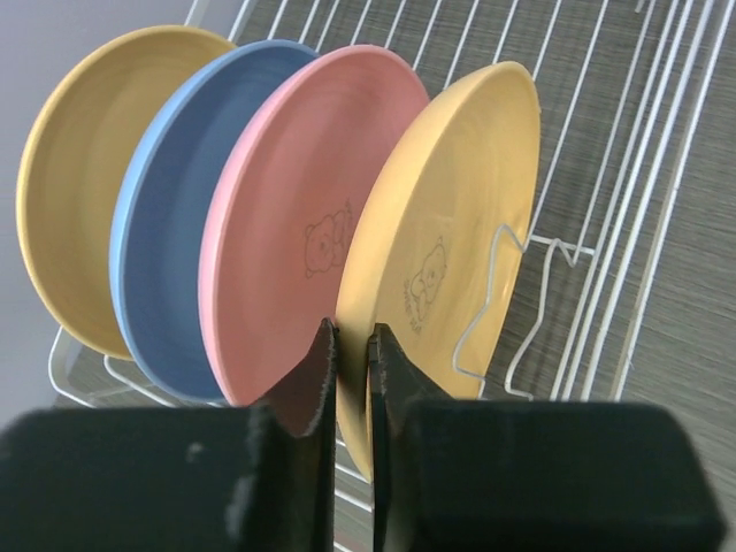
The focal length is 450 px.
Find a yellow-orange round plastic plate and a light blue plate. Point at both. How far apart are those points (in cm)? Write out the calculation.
Yellow-orange round plastic plate: at (87, 129), depth ~ 22.0 cm
Light blue plate: at (182, 152), depth ~ 20.1 cm
Gap in the image plane ~ 5.7 cm
Depth gap = 22.0 - 20.1 = 1.9 cm
Straight-line distance = sqrt(gap in the image plane**2 + depth gap**2) = sqrt(5.7**2 + 1.9**2) = 6.0 cm
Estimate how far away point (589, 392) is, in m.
0.272
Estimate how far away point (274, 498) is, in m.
0.039
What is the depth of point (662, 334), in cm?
27.7
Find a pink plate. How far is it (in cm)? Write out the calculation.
Location: (307, 158)
Edge pixels: (217, 379), (366, 45)
Span in the image = sqrt((366 - 217)**2 + (379 - 45)**2) = 366 px
Actual span ~ 15.7 cm
Depth = focal length * actual span / span in the image = 450 * 15.7 / 366 = 19.3 cm
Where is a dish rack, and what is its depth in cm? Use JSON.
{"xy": [622, 94], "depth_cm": 31.1}
